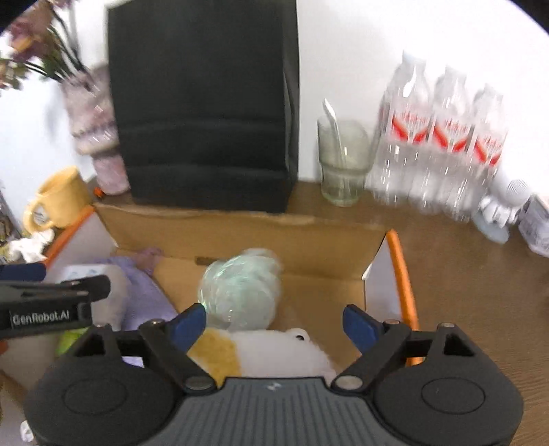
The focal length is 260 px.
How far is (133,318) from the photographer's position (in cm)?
20.4

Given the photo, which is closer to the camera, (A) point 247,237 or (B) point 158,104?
(A) point 247,237

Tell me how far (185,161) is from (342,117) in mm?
234

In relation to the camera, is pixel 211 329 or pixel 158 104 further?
pixel 158 104

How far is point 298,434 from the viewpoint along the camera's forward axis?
0.040m

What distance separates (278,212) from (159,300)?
188mm

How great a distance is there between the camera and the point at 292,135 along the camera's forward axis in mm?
288

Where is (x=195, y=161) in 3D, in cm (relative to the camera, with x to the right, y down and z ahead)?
(-10.5, -11.3, 31.2)

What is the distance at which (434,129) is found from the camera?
25.6 centimetres

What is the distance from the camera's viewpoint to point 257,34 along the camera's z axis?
0.612 feet

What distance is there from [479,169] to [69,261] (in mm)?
542

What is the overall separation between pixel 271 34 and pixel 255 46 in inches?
0.86

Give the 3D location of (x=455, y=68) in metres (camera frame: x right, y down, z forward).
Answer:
(0.232, -0.231, 0.204)

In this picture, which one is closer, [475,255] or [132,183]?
[475,255]

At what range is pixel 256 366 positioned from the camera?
0.146 m

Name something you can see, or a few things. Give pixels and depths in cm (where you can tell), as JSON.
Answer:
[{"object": "glass", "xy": [343, 161]}, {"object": "iridescent scrunchy ball", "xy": [240, 290]}, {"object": "white figurine", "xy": [504, 209]}, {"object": "box", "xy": [240, 223], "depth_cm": 22.9}]

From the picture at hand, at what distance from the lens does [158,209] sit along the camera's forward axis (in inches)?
9.52

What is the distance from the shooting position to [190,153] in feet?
1.001
